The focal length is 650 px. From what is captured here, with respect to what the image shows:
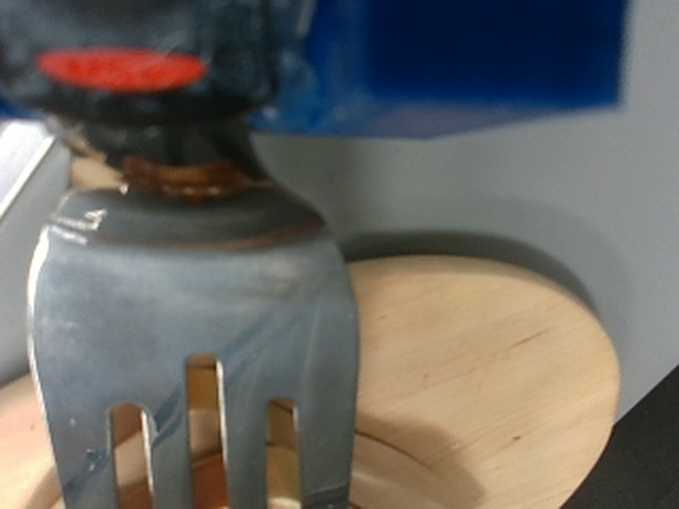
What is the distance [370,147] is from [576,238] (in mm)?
61

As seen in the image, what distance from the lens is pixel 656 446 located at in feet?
1.092

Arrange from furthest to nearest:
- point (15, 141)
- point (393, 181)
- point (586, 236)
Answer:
point (586, 236) → point (393, 181) → point (15, 141)

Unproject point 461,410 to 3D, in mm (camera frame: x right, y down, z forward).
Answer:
(27, 38, 155)

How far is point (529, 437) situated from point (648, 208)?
0.065 m

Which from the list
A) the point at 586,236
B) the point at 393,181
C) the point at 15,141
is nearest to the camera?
the point at 15,141

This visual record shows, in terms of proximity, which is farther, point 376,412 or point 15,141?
point 376,412

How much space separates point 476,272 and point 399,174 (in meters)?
0.027

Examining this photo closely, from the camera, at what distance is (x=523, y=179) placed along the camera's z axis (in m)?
0.150

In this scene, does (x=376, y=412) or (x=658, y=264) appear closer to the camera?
(x=376, y=412)

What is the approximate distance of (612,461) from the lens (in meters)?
0.347

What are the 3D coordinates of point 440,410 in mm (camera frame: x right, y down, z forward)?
(21, 37, 153)

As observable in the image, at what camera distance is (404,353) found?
14.2cm

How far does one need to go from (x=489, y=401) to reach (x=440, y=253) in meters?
0.037

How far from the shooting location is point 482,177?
147mm

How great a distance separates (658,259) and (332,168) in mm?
95

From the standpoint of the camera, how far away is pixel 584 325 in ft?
0.498

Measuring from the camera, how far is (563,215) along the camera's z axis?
6.22 inches

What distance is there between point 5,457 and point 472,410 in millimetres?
101

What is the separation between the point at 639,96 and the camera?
147 millimetres

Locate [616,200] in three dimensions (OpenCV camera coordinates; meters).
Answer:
(0.065, -0.013, 0.160)

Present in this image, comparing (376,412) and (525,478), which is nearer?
(376,412)

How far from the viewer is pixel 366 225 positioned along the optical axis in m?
0.146
